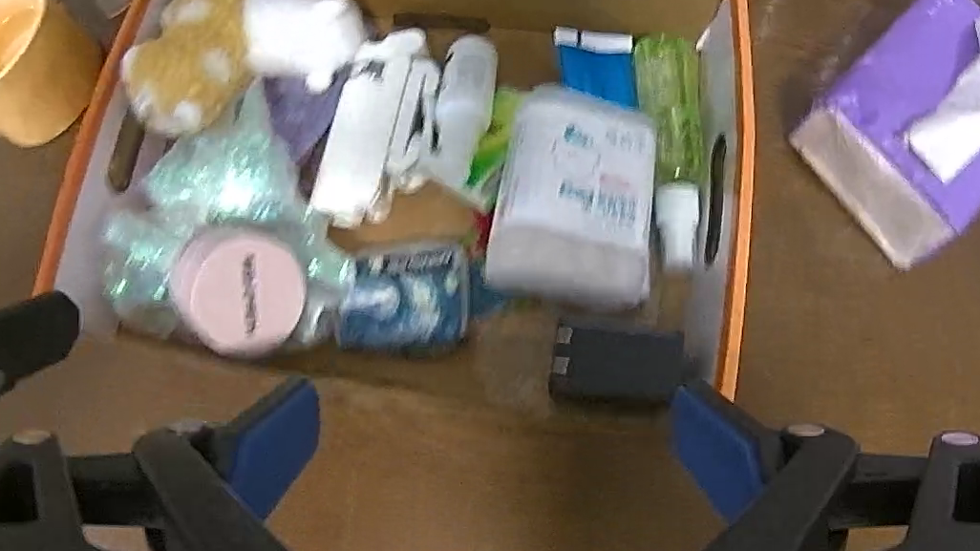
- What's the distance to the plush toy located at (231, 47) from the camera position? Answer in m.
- 0.342 m.
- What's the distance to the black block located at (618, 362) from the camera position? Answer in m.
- 0.279 m.
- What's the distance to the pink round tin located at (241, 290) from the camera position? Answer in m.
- 0.295 m.
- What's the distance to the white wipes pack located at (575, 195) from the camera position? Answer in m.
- 0.284 m.
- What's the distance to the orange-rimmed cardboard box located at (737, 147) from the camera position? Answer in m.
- 0.301 m.
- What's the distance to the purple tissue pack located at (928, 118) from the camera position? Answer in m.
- 0.283 m.
